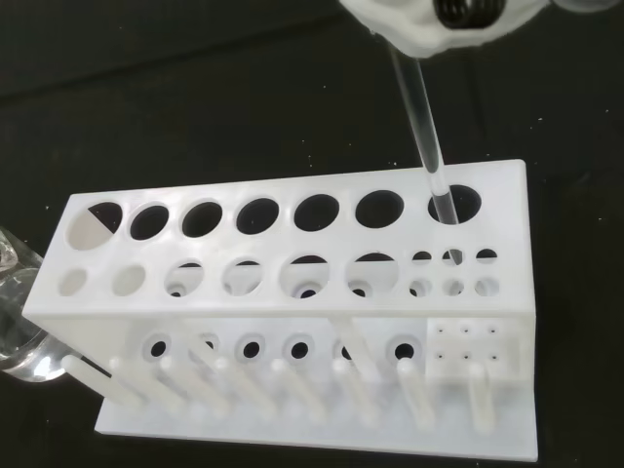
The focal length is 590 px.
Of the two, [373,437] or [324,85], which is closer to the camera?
[373,437]

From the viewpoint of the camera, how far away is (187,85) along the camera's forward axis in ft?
1.608

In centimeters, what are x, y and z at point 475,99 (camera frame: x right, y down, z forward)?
(10.6, -9.0, 39.7)

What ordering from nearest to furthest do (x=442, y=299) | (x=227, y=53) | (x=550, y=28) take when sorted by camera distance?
(x=442, y=299), (x=550, y=28), (x=227, y=53)

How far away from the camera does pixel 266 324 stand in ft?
1.131

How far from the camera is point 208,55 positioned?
0.504m

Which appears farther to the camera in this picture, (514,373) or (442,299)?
(514,373)

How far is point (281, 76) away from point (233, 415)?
26.4 cm

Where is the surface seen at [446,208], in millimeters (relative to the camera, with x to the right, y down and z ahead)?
(54, -11, 245)

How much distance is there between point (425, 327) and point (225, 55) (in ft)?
0.982

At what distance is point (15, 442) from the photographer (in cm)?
35.5

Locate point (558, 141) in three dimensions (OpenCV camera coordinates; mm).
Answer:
(147, -56, 362)

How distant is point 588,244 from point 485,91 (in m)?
0.131

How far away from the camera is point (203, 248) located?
0.274 metres

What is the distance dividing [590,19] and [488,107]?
98 mm

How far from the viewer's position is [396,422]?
0.295 meters

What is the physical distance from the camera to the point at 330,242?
25.6 cm

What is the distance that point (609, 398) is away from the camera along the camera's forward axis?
0.279 m

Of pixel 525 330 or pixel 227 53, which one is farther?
pixel 227 53

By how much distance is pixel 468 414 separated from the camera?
0.287 m

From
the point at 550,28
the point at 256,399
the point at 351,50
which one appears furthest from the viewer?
the point at 351,50

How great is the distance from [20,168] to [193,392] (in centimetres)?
29.1

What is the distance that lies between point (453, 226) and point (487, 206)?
0.053 ft
